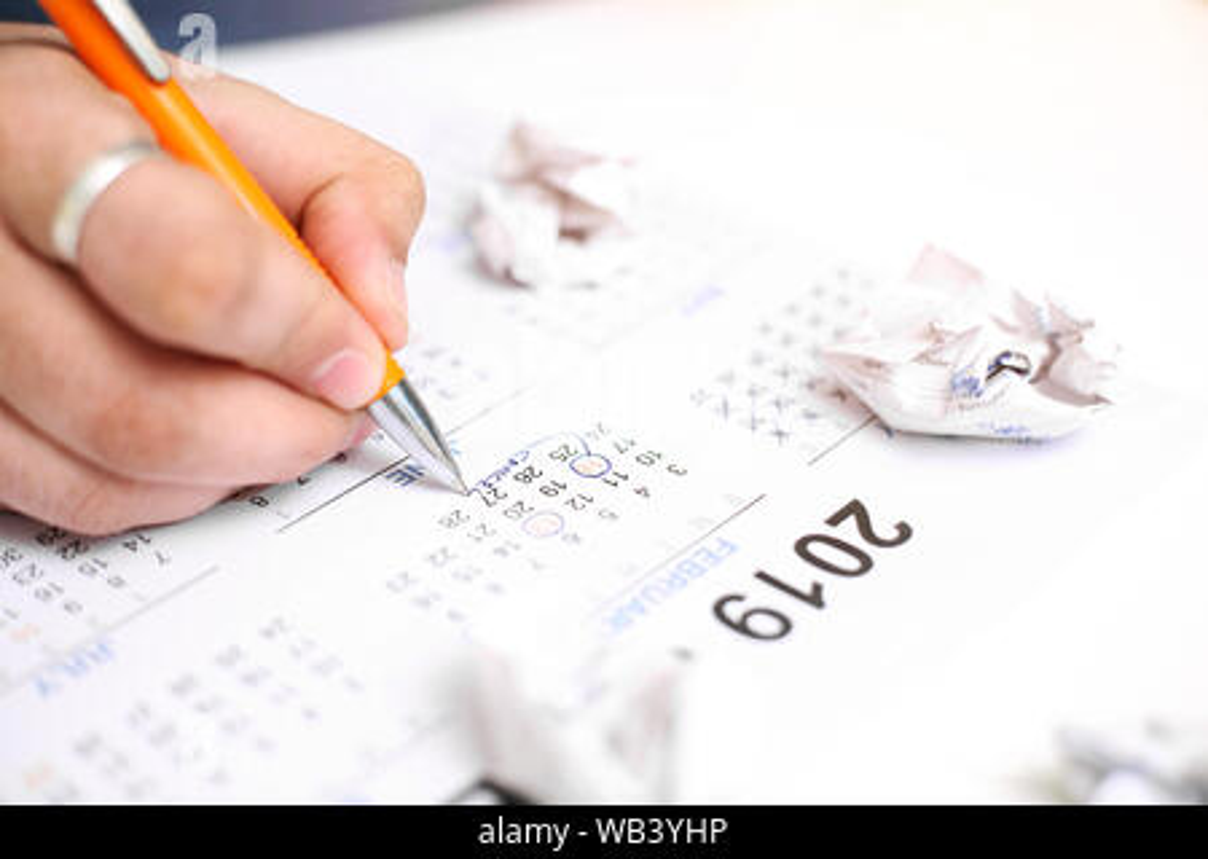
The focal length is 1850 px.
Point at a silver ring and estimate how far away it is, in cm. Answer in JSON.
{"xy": [92, 191], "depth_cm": 25.3}
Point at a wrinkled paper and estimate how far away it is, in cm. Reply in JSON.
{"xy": [975, 358], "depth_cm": 30.2}
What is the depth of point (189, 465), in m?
0.271
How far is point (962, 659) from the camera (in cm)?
26.2
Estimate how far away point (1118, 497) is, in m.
0.291
